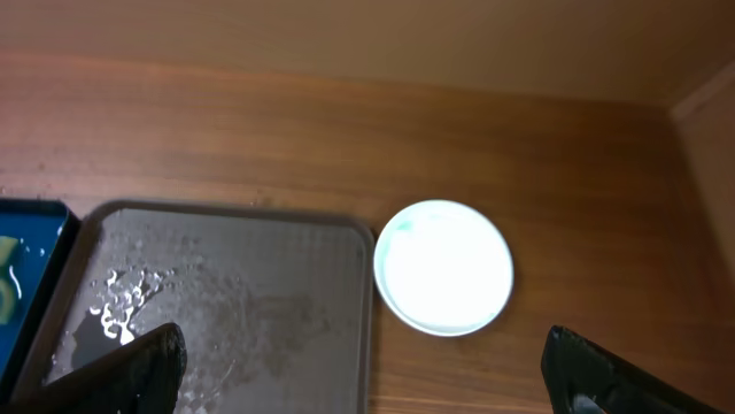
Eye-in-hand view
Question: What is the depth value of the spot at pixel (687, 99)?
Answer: 65.5 cm

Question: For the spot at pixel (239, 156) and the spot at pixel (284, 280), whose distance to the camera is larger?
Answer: the spot at pixel (239, 156)

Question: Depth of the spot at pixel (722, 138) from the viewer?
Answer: 59.3 cm

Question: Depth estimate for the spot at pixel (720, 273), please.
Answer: 54.8 cm

